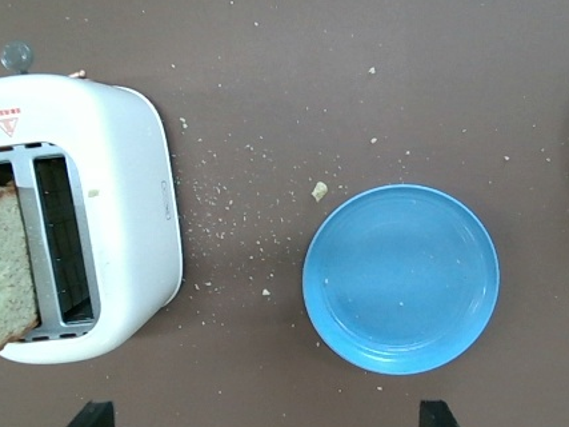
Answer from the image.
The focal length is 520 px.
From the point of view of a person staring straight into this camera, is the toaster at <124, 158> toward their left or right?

right

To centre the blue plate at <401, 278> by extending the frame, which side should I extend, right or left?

right

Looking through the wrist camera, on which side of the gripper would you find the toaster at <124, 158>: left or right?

left

